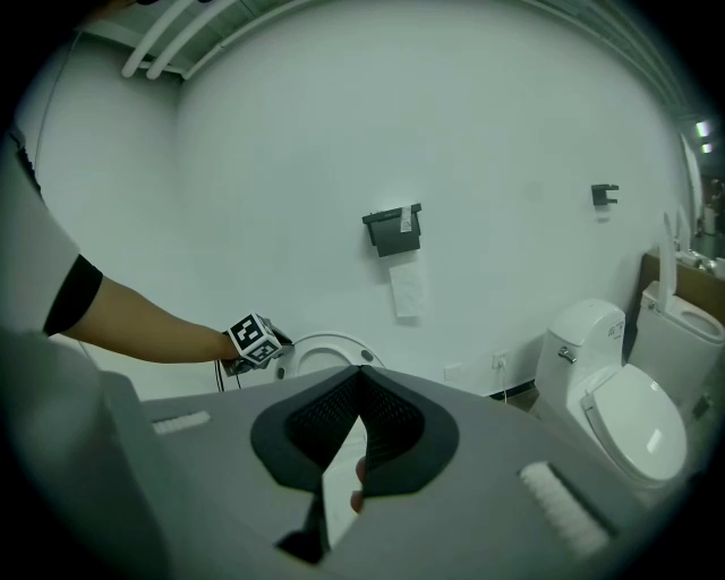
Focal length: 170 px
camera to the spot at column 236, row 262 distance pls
Looking through the camera, the spot at column 236, row 262 is about 70.9 cm away.
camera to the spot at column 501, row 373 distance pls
Looking through the camera, the spot at column 501, row 373 is about 67.7 cm away.
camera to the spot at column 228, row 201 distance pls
Looking through the camera, the spot at column 228, row 201 is about 62.3 cm away.
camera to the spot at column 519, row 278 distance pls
Looking through the camera, the spot at column 519, row 278 is about 54.5 cm away.
